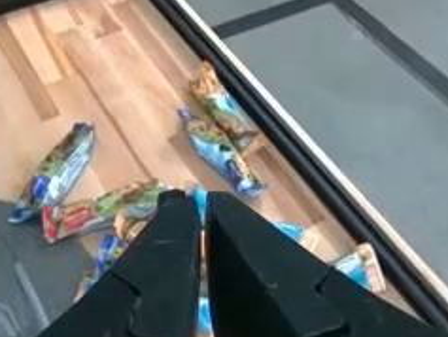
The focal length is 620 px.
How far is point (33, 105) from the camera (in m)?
0.704
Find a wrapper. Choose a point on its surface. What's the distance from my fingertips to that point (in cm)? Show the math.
Where the fingertips would meet: at (215, 222), depth ≈ 10.9 cm
Wrapper: at (65, 163), depth ≈ 62.2 cm
Forward = object depth − fingertip depth = 62.2 − 10.9 = 51.3 cm
Right of the fingertips ≈ -10.1 cm
Down from the fingertips ≈ 2.8 cm
Distance = √(forward² + right² + down²) = √(51.3² + (-10.1)² + 2.8²) = 52.4 cm
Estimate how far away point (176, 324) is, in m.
0.063
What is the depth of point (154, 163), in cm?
64.5
